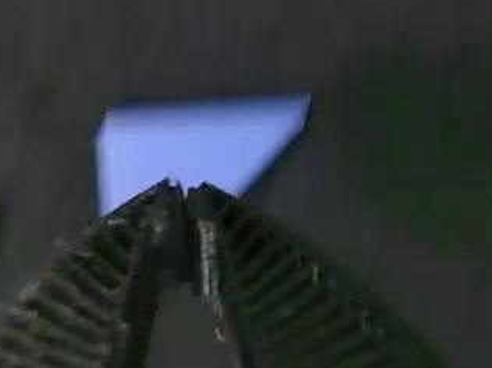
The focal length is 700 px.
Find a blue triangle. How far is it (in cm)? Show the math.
Position in the image: (222, 142)
Opposite edges: (97, 162), (285, 145)
Size in pixels = sqrt((285 - 97)^2 + (162 - 145)^2) = 189 px
Physical size: about 4.5 cm
Distance = focal length * physical size / size in pixels = 700 * 4.5 / 189 = 16.7 cm
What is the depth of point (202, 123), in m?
0.165
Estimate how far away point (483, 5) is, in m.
0.168
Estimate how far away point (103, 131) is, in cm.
16.4
